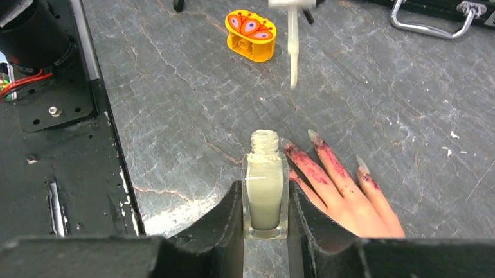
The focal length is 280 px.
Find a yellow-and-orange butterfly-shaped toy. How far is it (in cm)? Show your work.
Pixel: (251, 34)
Endpoints: (225, 23), (274, 47)
Size in pixels = sqrt((274 - 225)^2 + (47 - 23)^2) = 55 px
Real size ≈ 6.3 cm
Distance from the camera = focal length * real size / size in pixels = 280 * 6.3 / 55 = 32.1 cm
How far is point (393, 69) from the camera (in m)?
0.352
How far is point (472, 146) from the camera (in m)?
0.317
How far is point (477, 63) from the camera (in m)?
0.365
